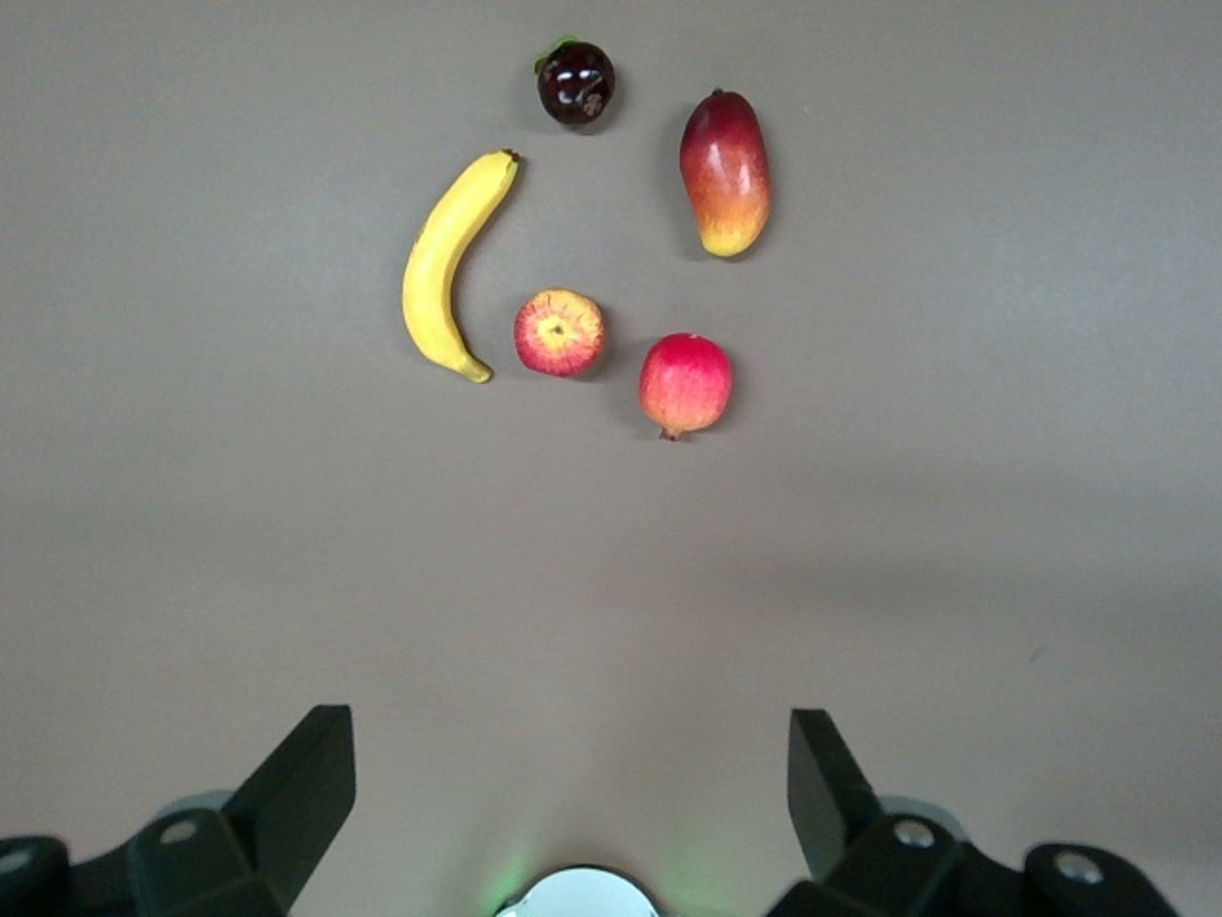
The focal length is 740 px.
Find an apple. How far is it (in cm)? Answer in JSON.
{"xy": [558, 325], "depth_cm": 58.6}
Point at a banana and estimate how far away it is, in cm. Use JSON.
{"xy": [478, 191], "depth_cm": 59.9}
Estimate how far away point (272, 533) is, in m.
0.699
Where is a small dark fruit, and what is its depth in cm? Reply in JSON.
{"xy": [575, 75], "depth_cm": 56.9}
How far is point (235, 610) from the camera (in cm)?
71.4
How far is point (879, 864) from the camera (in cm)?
9.8
